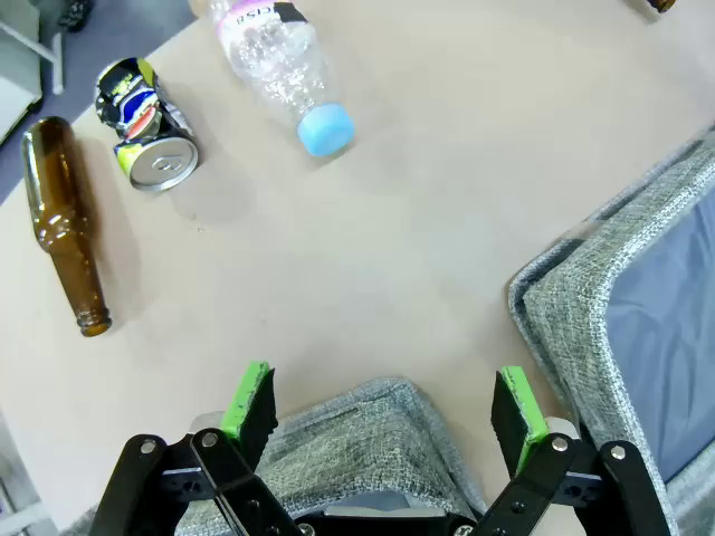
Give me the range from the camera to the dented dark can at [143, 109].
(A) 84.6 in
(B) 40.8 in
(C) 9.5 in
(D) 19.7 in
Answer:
C
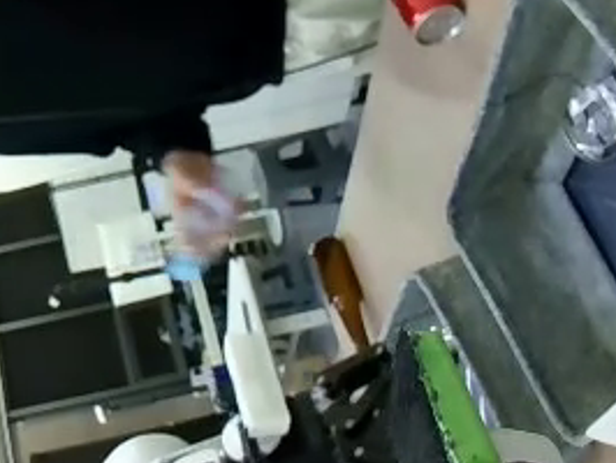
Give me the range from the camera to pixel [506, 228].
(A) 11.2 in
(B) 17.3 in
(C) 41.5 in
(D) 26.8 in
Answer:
D
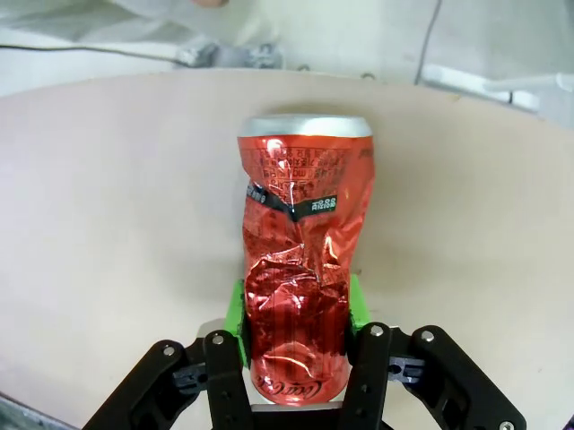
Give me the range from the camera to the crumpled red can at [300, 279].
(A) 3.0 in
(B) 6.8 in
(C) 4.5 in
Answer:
C
